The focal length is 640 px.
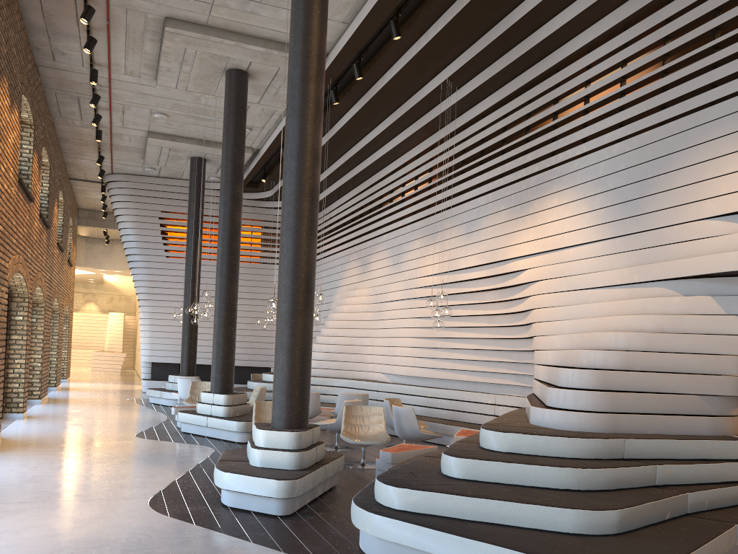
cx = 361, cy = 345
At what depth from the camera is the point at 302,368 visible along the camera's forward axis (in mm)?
6242

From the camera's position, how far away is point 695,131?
6.04 m

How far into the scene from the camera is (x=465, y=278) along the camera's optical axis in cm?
1002

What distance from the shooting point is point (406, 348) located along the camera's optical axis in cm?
1195

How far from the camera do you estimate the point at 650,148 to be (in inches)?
258

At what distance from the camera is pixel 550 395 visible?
572 cm

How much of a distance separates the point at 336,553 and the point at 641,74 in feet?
27.6

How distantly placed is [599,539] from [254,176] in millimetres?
15010

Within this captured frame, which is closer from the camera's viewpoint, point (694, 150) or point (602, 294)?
point (694, 150)

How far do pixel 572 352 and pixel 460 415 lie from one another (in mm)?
4706

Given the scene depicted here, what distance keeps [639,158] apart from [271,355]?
1412 centimetres

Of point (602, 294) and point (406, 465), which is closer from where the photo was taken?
point (406, 465)

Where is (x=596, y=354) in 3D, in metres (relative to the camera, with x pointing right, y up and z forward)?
(2.17, -0.08, 5.87)

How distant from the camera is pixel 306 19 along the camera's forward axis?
20.4 feet

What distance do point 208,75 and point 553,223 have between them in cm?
640

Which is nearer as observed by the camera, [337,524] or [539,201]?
[337,524]

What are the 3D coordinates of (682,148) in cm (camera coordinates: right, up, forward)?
(312, 191, 616)

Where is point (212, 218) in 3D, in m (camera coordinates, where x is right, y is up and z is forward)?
(-4.32, 3.67, 18.40)

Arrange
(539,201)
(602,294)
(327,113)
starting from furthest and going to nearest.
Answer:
1. (327,113)
2. (539,201)
3. (602,294)

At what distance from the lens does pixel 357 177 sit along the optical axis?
1430 centimetres

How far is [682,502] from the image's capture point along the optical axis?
4.77m

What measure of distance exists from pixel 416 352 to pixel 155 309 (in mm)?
9740

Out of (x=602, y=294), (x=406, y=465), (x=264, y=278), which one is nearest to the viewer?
(x=406, y=465)
